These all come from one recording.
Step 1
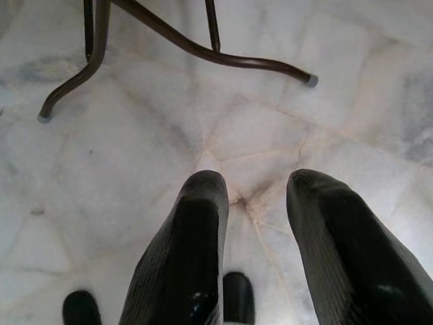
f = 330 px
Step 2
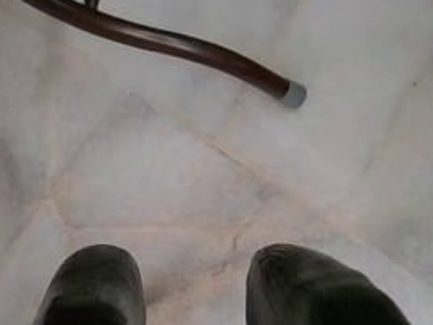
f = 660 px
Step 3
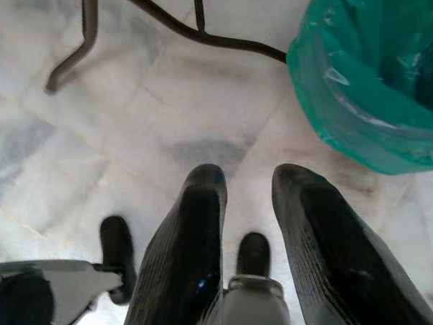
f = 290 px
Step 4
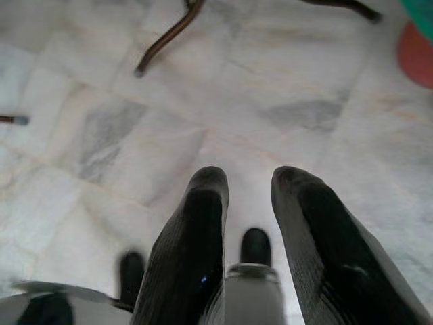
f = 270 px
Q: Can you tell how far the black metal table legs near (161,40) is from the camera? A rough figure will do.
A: About 0.67m.
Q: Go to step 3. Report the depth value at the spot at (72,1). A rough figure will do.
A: About 0.82m.
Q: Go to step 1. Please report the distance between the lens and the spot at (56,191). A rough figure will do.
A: About 0.75m.
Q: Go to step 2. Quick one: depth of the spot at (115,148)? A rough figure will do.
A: About 0.71m.
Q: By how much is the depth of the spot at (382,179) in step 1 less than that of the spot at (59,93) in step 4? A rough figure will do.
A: 0.16m.
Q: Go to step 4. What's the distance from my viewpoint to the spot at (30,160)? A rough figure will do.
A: About 0.79m.
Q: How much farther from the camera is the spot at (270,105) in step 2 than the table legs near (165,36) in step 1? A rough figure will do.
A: 0.18m.
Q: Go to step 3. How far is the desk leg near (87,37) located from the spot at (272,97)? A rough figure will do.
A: About 0.41m.
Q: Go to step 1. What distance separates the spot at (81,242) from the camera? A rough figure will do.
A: About 0.71m.
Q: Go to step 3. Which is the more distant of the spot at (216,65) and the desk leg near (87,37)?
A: The spot at (216,65).
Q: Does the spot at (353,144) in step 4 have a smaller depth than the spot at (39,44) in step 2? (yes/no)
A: Yes.
